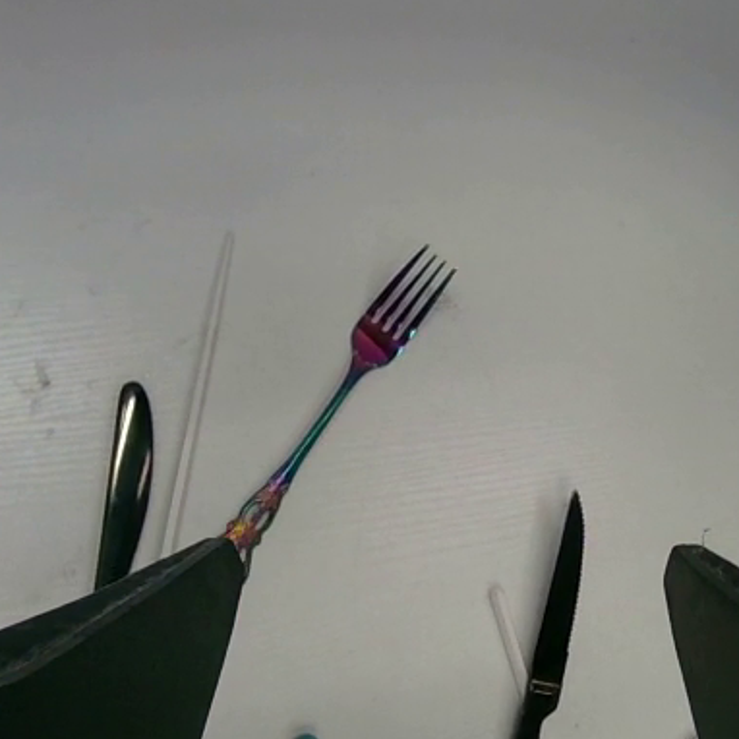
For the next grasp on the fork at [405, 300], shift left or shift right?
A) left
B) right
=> A)
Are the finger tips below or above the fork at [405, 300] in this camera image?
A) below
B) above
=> A)
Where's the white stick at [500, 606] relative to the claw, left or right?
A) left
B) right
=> B)
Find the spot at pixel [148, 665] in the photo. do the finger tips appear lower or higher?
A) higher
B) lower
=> A)
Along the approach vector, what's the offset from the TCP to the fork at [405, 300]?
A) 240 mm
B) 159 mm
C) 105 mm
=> A)
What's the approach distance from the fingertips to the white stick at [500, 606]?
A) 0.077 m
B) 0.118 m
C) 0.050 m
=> B)
